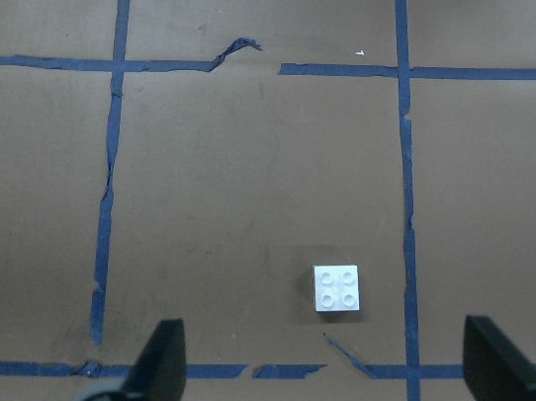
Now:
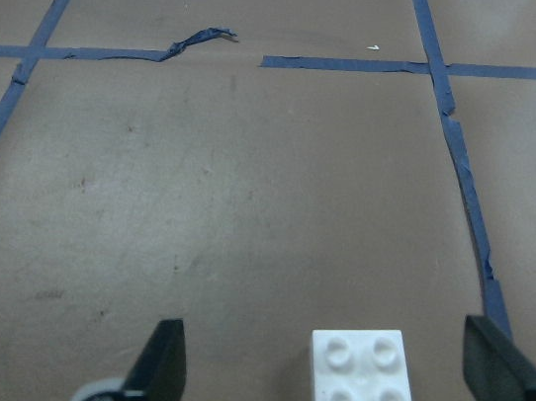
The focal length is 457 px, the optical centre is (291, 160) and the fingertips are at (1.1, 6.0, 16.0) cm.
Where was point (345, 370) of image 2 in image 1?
[329, 285]
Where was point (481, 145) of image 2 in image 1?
[421, 138]
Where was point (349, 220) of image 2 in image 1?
[335, 195]
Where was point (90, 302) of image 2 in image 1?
[201, 247]
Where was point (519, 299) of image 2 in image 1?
[423, 241]
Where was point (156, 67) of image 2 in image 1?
[207, 77]
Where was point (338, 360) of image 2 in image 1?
[326, 282]
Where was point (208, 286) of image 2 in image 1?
[258, 237]
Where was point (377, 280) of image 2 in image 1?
[348, 231]
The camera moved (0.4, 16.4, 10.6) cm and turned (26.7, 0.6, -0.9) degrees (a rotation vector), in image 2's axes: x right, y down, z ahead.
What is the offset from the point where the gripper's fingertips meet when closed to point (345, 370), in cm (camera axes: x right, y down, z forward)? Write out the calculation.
Same point in image 1: (329, 285)
Lens distortion: small
Corrected for the turn = (329, 285) rotated by (-26.7, -0.6, 0.9) degrees = (330, 572)
Parallax in y = 572 - 370 = 202 px
Pixels from centre = 572 - 160 = 412 px
Depth = (focal length × move down - pixels from centre × move ahead) / parallax = (457 × 16.4 - 412 × 10.6) / 202 = (7494.8 - 4367.2) / 202 = 3127.6 / 202 = 15.5 cm
Right of the camera = (x - centre x) × depth / focal length = (345 - 291) × 15.5 / 457 = 1.8 cm
Down from the camera = (y - centre y) × depth / focal length = (370 - 160) × 15.5 / 457 = 7.1 cm
Offset = (right, down, depth) - fingertips = (1.8, 7.1, 15.5) - (1.1, 6.0, 16.0) = (0.7, 1.1, -0.5) cm
Between the fingers? maybe
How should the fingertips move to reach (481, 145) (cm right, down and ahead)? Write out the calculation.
Same point in image 1: (421, 138)
Lens distortion: small
Corrected for the turn = (421, 138) rotated by (-26.7, -0.6, 0.9) degrees = (426, 365)
Parallax in y = 365 - 145 = 220 px
Pixels from centre = 365 - 160 = 205 px
Depth = (focal length × move down - pixels from centre × move ahead) / parallax = (457 × 16.4 - 205 × 10.6) / 220 = (7494.8 - 2173) / 220 = 5321.8 / 220 = 24.2 cm
Right of the camera = (x - centre x) × depth / focal length = (481 - 291) × 24.2 / 457 = 10.1 cm
Down from the camera = (y - centre y) × depth / focal length = (145 - 160) × 24.2 / 457 = -0.8 cm
Offset = (right, down, depth) - fingertips = (10.1, -0.8, 24.2) - (1.1, 6.0, 16.0) = (9.0, -6.8, 8.2) cm
Between the fingers? no
